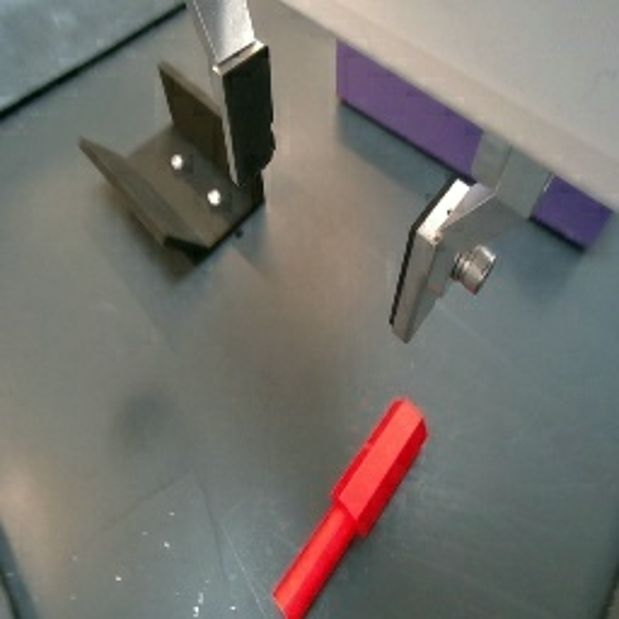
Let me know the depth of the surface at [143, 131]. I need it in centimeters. About 35.5 centimeters from the camera.
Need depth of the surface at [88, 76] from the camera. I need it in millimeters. It's roughly 403 millimeters from the lens.
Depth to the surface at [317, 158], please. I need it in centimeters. Estimated at 32.6 centimeters.
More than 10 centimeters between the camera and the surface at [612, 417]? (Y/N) Y.
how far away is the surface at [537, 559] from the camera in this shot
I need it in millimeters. Approximately 186 millimeters.
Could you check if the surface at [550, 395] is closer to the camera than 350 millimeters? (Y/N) Y.
